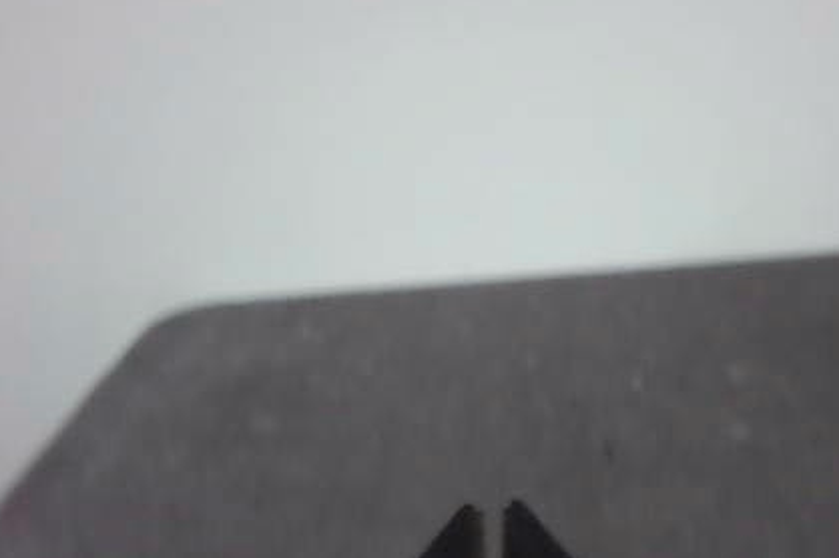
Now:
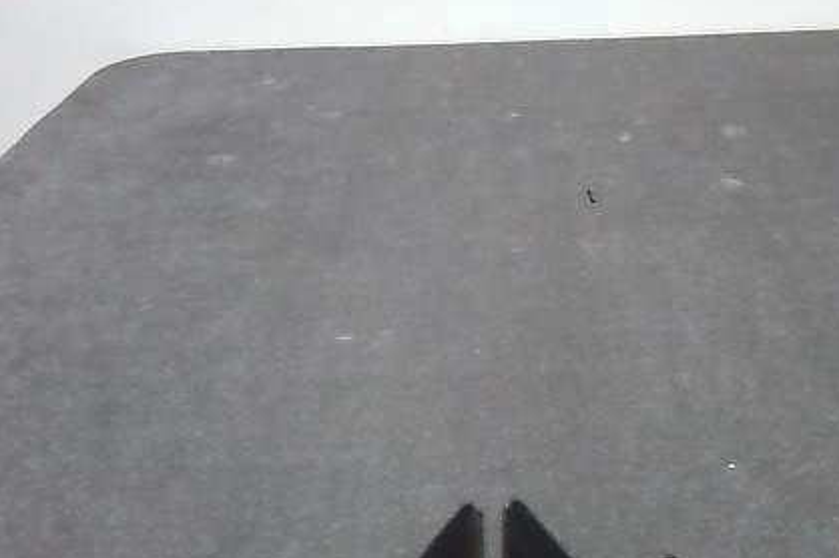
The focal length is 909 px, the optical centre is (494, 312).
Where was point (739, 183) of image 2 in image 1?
[747, 432]
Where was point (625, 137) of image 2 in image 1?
[637, 383]
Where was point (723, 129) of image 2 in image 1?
[729, 371]
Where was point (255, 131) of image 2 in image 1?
[295, 388]
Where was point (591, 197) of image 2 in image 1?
[608, 451]
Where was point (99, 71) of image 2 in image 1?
[149, 325]
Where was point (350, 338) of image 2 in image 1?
out of view
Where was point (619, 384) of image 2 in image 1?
out of view
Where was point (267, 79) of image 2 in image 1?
[304, 329]
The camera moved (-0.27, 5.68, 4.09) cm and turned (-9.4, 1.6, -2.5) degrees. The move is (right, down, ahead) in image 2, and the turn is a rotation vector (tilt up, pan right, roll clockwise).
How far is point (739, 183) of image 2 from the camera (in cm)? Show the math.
In image 1: (747, 432)
Lens distortion: small
Corrected for the turn = (747, 432) rotated by (9.4, -1.6, 2.5) degrees = (716, 292)
Disparity in y = 292 - 183 = 109 px
Pixels from centre = 292 - 312 = -20 px
Depth = (focal length · move down - pixels from centre · move ahead) / disparity = (909 · 5.68 - (-20) · 4.09) / 109 = (5163.12 - (-81.8)) / 109 = 5244.92 / 109 = 48.1 cm
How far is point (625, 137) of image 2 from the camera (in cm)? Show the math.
In image 1: (637, 383)
Lens distortion: small
Corrected for the turn = (637, 383) rotated by (9.4, -1.6, 2.5) degrees = (611, 239)
Disparity in y = 239 - 137 = 102 px
Pixels from centre = 239 - 312 = -73 px
Depth = (focal length · move down - pixels from centre · move ahead) / disparity = (909 · 5.68 - (-73) · 4.09) / 102 = (5163.12 - (-298.57)) / 102 = 5461.69 / 102 = 53.5 cm
